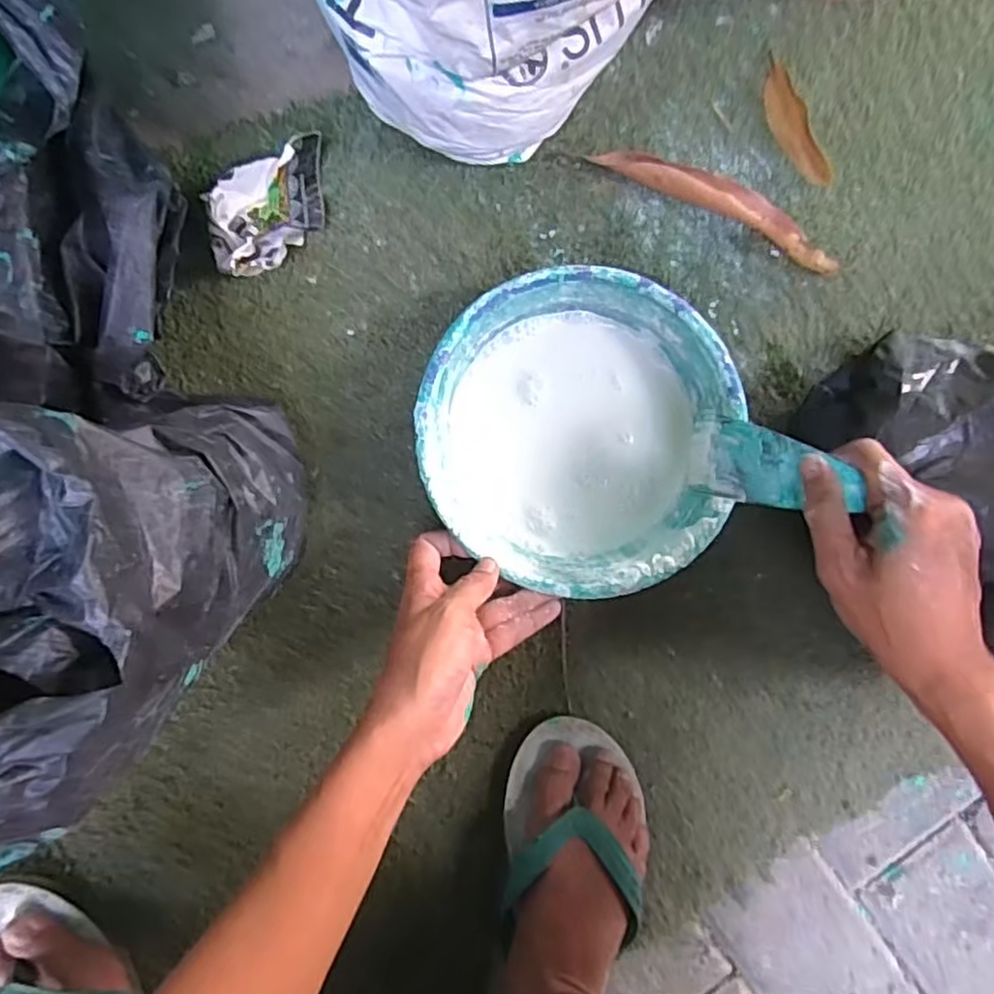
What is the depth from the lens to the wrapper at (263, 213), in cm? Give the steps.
Edges: (320, 133), (219, 272)
Real span parallel to the image plane ≈ 10.9 cm
Span in pixels = √((320 - 219)² + (272 - 133)²) = 172 px
Focal length ≈ 690 px
Depth = focal length · real span / span in pixels = 690 · 10.9 / 172 = 43.7 cm
